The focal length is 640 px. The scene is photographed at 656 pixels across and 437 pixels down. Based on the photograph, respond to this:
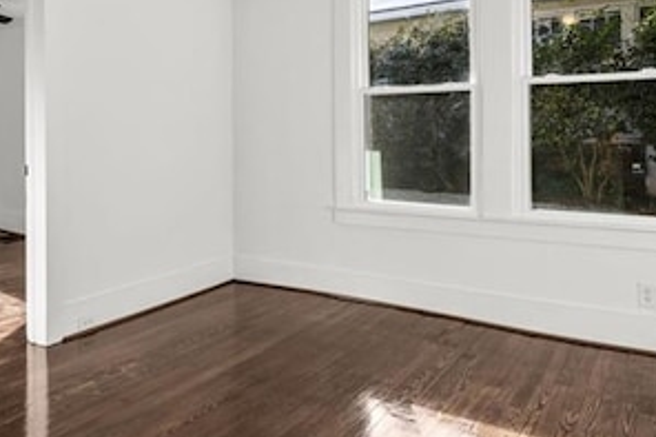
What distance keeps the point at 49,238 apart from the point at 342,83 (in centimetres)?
237

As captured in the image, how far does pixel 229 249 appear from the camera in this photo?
533 cm

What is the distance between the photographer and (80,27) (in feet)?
12.3

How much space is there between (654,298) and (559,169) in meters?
0.85

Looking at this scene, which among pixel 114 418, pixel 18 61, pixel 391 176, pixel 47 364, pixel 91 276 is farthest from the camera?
pixel 18 61

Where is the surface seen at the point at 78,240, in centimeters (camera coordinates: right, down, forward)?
(-158, 14, 388)

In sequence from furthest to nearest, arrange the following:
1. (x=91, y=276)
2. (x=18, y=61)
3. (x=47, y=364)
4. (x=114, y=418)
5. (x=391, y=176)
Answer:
(x=18, y=61) → (x=391, y=176) → (x=91, y=276) → (x=47, y=364) → (x=114, y=418)

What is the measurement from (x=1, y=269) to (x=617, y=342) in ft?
15.6

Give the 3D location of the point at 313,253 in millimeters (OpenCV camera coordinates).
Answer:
(-142, 253, 5031)

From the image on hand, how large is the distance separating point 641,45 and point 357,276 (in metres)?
2.33

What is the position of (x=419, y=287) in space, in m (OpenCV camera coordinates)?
(0.59, 0.44, 4.62)

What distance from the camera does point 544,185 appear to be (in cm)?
424

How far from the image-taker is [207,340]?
12.7 ft

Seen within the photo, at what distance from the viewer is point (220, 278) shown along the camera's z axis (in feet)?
17.1

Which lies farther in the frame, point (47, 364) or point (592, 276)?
point (592, 276)

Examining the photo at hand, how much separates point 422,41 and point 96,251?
8.70 ft

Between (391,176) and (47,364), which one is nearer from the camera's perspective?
(47,364)

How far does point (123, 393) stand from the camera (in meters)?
3.09

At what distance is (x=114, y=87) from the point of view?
404 cm

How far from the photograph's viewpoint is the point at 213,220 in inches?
202

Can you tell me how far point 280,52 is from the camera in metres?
4.98

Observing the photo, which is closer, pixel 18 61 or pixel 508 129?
pixel 508 129

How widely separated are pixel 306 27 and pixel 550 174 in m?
2.02
